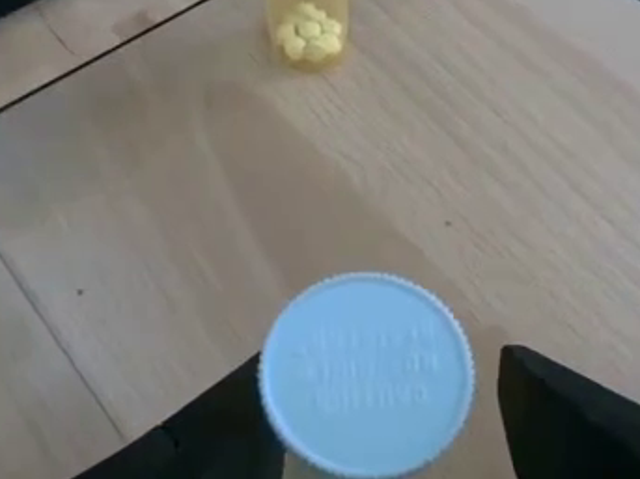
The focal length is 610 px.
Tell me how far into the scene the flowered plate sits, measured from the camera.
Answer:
This photo doesn't show any flowered plate.
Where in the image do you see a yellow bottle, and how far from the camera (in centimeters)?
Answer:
308,6, 16.2 cm
